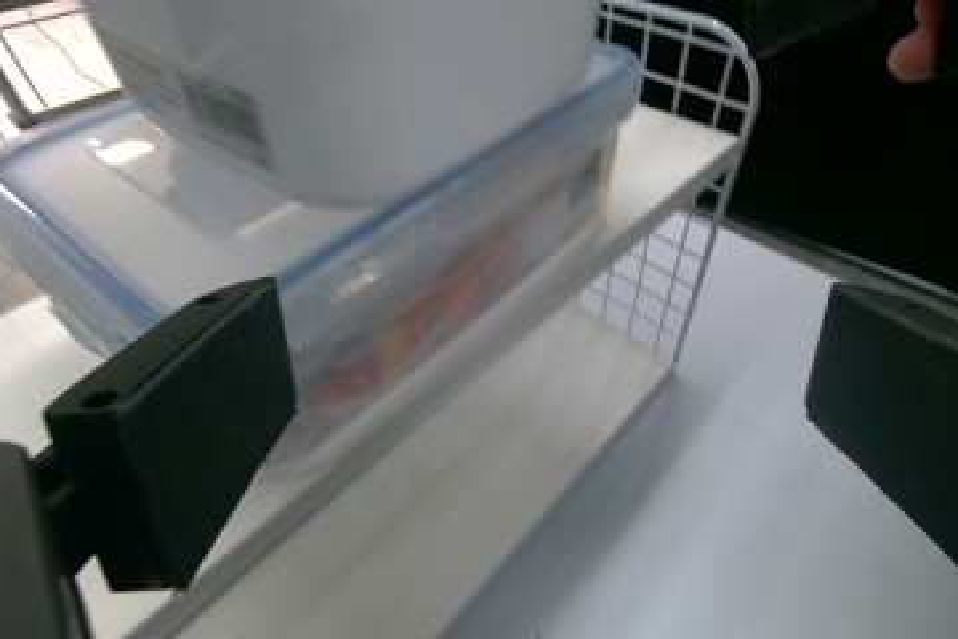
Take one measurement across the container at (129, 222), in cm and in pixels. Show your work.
Actual size ≈ 17.6 cm
Edge pixels: (44, 288), (583, 225)
Size in pixels = √((583 − 44)² + (288 − 225)²) = 543 px
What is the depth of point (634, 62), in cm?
21.1
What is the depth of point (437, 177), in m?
0.16
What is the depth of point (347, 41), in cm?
12.1
